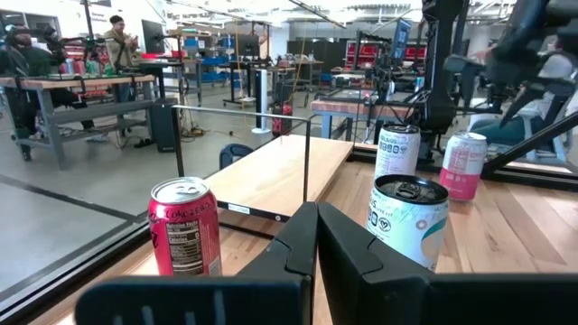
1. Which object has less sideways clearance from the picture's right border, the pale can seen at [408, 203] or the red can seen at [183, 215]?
the pale can
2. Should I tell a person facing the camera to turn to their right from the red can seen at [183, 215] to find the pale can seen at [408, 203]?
no
